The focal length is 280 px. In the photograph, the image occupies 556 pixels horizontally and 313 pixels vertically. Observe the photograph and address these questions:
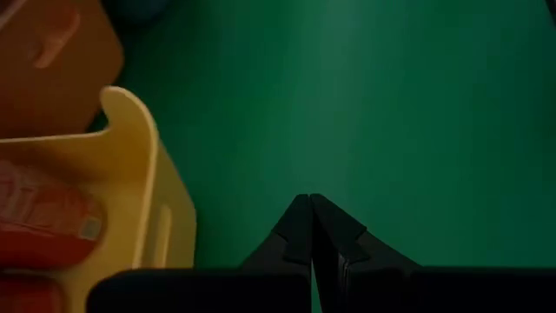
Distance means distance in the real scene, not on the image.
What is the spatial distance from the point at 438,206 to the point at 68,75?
332 millimetres

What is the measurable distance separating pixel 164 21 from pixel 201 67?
0.095 m

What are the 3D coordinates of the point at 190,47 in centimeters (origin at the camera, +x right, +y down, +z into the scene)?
(-10.4, -13.0, 32.4)

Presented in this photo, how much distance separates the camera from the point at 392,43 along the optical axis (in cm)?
31.4

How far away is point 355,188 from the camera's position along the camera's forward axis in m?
0.243

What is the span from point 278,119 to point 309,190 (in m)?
0.079

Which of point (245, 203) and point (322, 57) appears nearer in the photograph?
point (245, 203)

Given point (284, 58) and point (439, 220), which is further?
point (284, 58)

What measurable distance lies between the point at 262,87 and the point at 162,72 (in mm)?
114

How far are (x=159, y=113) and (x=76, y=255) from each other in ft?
0.475

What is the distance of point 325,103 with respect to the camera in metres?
0.283

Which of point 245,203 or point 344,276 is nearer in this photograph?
point 344,276

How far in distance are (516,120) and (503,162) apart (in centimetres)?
5.1

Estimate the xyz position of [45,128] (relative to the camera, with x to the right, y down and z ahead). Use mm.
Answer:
(-197, -26, 233)

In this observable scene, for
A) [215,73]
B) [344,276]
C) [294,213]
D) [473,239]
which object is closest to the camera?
[344,276]

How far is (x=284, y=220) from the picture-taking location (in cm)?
8.1

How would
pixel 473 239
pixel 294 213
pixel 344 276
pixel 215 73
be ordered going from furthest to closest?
1. pixel 215 73
2. pixel 473 239
3. pixel 294 213
4. pixel 344 276

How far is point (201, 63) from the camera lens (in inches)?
12.30

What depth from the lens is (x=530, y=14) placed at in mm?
322

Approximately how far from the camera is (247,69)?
307 millimetres

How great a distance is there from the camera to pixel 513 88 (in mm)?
280

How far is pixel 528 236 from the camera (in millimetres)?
220

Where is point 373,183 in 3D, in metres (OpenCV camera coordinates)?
(0.081, 0.021, 0.244)
